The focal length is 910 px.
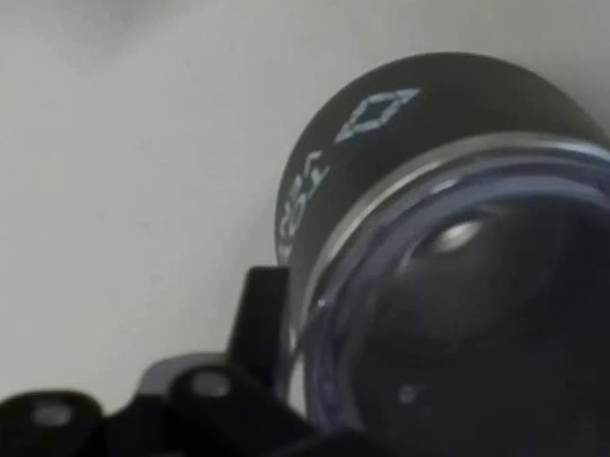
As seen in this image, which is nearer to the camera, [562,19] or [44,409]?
[44,409]

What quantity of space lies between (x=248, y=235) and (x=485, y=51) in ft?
0.293

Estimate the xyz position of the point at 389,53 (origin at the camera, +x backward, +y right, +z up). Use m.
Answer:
(-0.262, 0.025, 0.051)

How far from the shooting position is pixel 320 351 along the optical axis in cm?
16.5

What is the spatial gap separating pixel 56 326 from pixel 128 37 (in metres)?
0.091

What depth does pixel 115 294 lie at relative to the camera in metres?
0.280

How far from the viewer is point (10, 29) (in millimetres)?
254

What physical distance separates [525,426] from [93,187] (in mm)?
147

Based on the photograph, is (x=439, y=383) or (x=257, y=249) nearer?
(x=439, y=383)

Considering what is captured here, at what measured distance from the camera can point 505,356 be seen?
185 mm

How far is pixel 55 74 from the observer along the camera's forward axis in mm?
259

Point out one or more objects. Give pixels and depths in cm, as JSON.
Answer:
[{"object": "lid", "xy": [518, 331], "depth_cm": 18.6}]

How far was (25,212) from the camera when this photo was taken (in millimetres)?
271

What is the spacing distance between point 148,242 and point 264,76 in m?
0.061

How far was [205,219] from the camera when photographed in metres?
0.274

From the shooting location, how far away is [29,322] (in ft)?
0.923

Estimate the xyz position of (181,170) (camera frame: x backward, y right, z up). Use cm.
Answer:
(-26.9, -3.6, 1.7)

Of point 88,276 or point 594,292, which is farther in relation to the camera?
point 88,276
